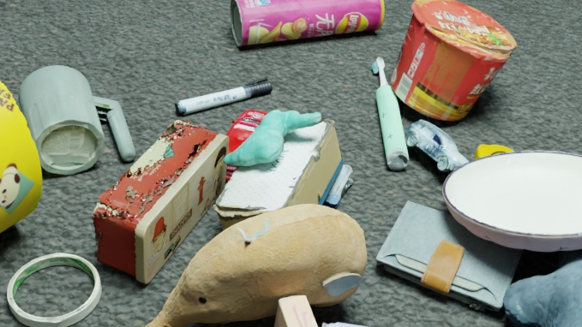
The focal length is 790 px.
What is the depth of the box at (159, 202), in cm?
80.0
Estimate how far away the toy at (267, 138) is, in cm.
82.6
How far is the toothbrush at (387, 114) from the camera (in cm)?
98.9
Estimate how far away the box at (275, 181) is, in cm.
82.9
